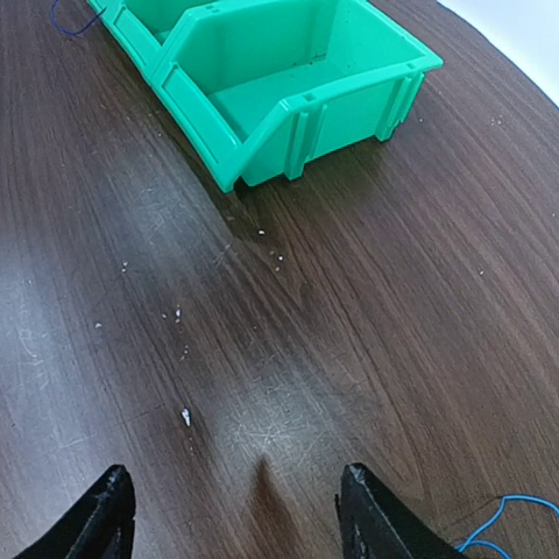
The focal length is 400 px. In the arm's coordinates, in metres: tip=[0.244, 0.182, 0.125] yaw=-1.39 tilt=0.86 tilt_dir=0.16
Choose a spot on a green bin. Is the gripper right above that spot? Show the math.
Green bin: pixel (273, 84)
Going straight down, the gripper lands at: (232, 471)
Offset right in the picture ≈ 0.038 m
Offset up in the picture ≈ 0.294 m
Picture right, in the arm's axes = (cos(yaw), sin(yaw)) = (cos(-1.39), sin(-1.39)) = (0.180, -0.984)
Picture up, in the arm's axes = (-sin(yaw), cos(yaw)) = (0.984, 0.180)
Move = offset right * picture right + offset up * picture up = 0.038 * (0.180, -0.984) + 0.294 * (0.984, 0.180) = (0.296, 0.016) m
Goal = tip + move = (0.244, 0.182) + (0.296, 0.016) = (0.540, 0.198) m
Length of the move = sqrt(0.296^2 + 0.016^2) = 0.296 m
Lined up (within 0.02 m)? 0.296 >= 0.02, so no
